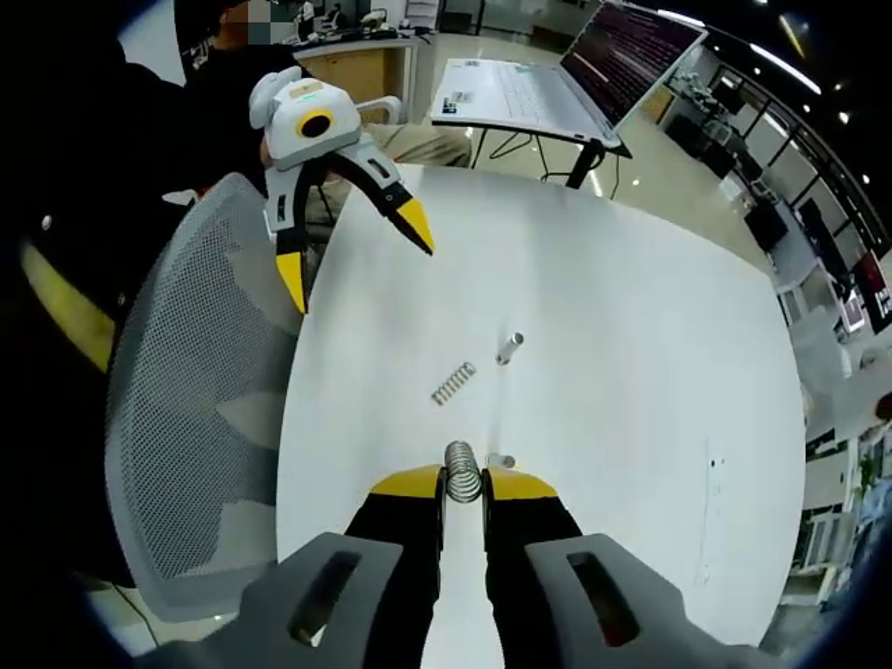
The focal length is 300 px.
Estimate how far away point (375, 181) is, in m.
0.214
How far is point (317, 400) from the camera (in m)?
0.282
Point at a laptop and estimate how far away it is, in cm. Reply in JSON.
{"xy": [506, 89], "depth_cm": 34.1}
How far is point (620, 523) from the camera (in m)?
0.260
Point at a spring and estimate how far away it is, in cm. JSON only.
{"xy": [463, 375], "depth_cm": 30.9}
